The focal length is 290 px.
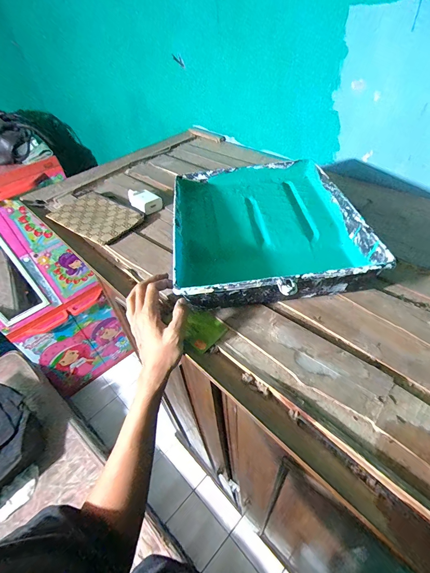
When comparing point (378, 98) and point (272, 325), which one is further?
point (378, 98)

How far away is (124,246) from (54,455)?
1.522 m

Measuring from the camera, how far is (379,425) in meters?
0.304

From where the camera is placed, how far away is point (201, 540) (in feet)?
5.633

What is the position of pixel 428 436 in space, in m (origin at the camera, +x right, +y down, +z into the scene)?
(0.215, 0.152, 0.293)

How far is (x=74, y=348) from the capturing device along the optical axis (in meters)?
2.201

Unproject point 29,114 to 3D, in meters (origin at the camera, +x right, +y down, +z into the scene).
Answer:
(-1.004, -0.931, 1.573)

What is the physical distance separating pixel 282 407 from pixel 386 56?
0.633m

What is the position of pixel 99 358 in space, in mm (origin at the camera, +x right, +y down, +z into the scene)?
(-960, 598, 2417)

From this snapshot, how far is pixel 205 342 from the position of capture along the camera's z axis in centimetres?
40.4

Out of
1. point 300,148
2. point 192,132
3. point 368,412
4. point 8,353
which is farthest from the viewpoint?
point 8,353

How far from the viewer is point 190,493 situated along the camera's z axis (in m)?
1.867

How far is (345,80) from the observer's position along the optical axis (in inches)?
23.71

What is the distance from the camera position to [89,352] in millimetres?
2294

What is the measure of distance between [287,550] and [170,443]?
913mm

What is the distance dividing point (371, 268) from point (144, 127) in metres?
1.148

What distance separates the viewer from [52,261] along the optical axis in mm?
1717

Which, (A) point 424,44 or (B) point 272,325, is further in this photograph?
(A) point 424,44

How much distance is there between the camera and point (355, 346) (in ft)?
1.234

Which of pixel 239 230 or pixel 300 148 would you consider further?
pixel 300 148

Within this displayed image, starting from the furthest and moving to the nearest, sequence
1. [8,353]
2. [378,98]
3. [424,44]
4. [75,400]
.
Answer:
1. [75,400]
2. [8,353]
3. [378,98]
4. [424,44]

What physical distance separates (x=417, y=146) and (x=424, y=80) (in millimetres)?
109

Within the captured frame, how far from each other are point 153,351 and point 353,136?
0.628 m
